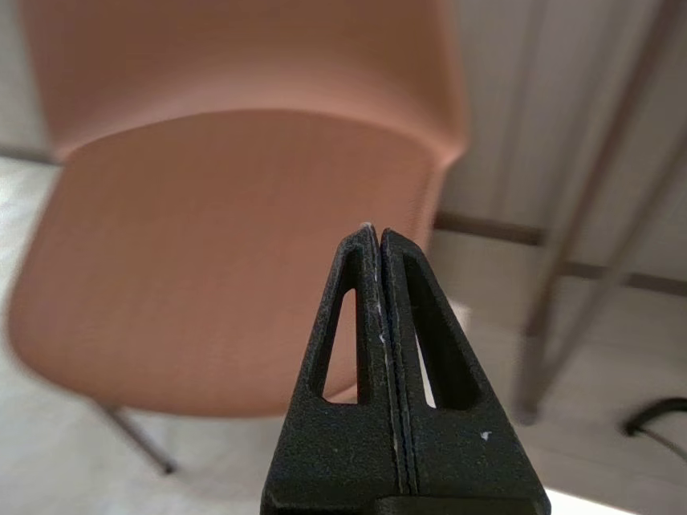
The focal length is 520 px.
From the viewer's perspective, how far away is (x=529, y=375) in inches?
38.96

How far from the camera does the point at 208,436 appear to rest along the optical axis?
97.7 cm

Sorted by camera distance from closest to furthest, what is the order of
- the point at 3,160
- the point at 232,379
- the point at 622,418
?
the point at 232,379 → the point at 622,418 → the point at 3,160

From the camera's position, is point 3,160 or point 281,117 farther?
point 3,160

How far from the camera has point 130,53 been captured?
25.46 inches

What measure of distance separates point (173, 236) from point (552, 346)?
0.761m

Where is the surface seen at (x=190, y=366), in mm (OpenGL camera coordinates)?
(-149, -105, -499)

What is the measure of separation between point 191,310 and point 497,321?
0.705m

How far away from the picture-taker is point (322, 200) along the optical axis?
0.580 meters

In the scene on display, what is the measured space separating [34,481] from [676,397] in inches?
47.87

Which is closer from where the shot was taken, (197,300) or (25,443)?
(197,300)

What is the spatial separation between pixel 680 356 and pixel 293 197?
828 millimetres

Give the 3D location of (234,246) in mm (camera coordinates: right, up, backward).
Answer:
(-118, 12, -562)

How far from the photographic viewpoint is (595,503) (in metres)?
0.854

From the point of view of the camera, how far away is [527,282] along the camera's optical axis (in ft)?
3.568

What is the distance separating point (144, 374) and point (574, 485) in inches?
29.22

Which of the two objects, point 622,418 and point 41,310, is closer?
point 41,310

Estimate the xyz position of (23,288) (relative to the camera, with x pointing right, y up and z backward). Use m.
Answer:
(-0.382, -0.037, -0.607)

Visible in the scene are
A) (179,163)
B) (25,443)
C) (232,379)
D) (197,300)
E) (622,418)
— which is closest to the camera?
(232,379)

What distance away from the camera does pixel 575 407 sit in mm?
952

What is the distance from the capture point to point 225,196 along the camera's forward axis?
0.604m

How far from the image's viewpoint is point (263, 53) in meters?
0.636

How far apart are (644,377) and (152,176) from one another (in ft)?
3.008
